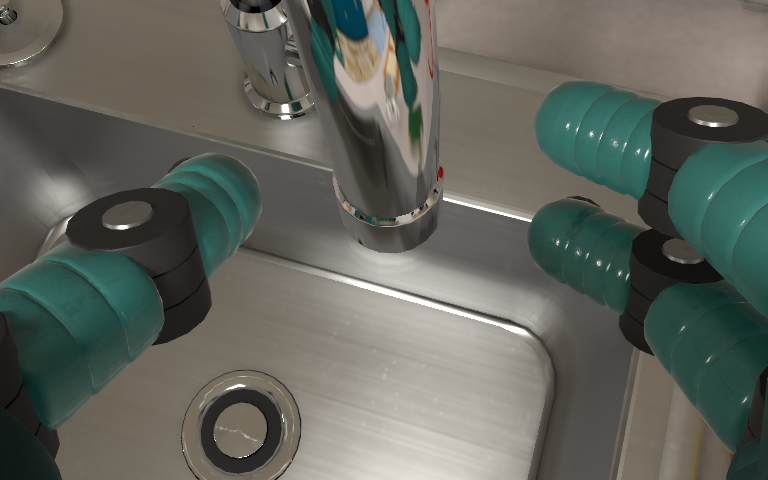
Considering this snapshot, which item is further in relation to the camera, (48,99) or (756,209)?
(48,99)

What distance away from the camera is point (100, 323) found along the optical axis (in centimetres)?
9.3

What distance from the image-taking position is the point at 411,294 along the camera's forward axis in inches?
21.79

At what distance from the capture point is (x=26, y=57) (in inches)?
17.47

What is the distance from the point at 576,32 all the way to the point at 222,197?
370 mm

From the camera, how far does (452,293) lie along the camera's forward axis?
52.8cm

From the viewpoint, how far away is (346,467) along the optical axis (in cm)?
51.3

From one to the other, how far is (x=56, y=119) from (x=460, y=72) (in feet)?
0.88

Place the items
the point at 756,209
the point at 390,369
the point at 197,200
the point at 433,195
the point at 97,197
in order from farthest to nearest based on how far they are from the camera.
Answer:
the point at 97,197
the point at 390,369
the point at 433,195
the point at 197,200
the point at 756,209

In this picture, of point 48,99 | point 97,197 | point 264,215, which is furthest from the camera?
point 97,197

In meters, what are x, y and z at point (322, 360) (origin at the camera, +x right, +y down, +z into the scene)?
(-0.048, 0.093, 0.542)

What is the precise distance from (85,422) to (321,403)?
182 mm

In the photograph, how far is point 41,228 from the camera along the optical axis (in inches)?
22.94

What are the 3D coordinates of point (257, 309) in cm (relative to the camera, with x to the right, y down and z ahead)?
(-10.1, 5.6, 56.0)

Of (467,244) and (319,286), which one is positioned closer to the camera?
(467,244)

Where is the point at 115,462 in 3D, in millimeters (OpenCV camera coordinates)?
(-201, 167, 524)

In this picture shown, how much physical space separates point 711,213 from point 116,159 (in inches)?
18.51

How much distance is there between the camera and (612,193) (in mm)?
391

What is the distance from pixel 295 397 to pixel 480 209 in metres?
0.23

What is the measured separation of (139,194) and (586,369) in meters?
0.39

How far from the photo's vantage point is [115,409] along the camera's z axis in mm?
538

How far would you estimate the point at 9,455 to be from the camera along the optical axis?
7.0cm

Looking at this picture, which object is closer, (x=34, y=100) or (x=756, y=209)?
(x=756, y=209)
